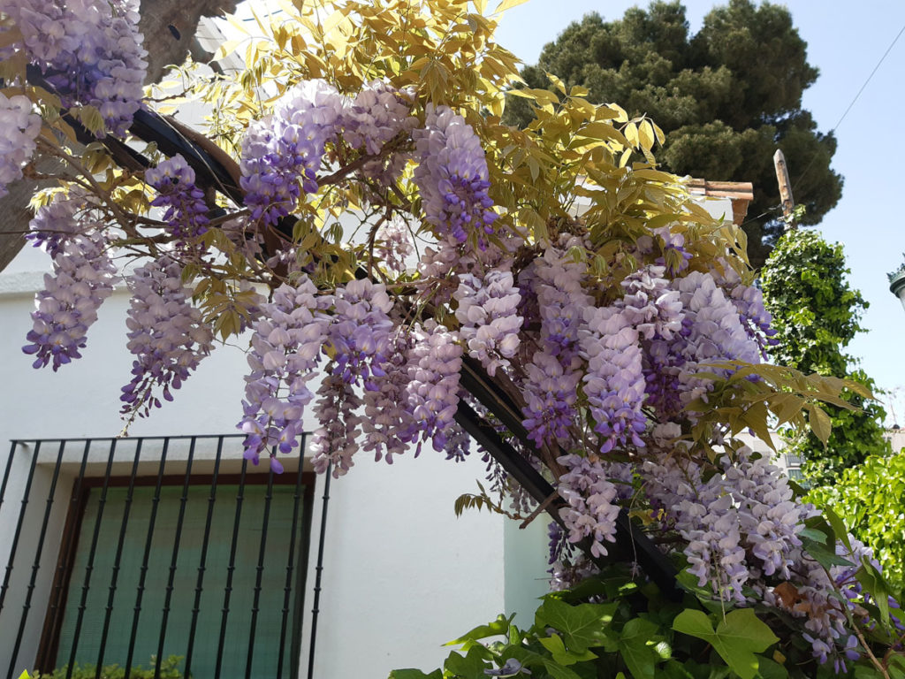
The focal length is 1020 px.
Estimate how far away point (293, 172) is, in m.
1.414
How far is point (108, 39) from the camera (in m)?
1.409
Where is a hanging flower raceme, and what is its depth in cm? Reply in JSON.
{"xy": [284, 369], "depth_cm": 136.2}
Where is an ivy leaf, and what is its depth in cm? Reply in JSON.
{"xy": [576, 622], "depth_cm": 158.0}
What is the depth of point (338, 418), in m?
1.610
